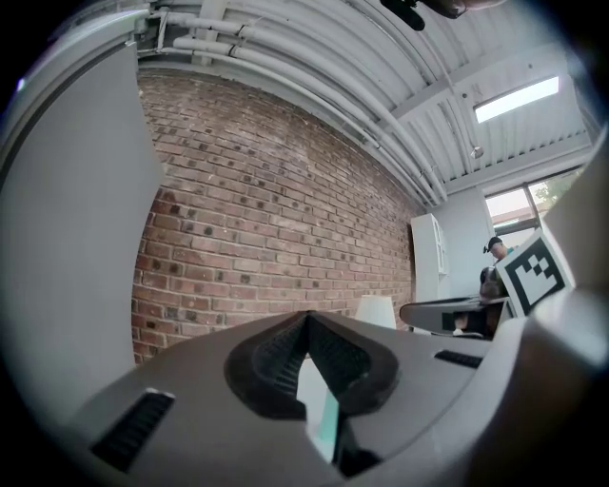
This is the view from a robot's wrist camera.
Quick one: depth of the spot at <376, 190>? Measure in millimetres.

1279 mm

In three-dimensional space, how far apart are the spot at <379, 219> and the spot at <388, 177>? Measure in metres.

0.79 m

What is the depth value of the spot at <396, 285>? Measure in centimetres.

120 cm

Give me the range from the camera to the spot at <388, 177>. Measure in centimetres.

155 cm

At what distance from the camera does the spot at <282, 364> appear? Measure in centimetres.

7 cm

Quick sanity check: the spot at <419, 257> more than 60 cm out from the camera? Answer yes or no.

Yes

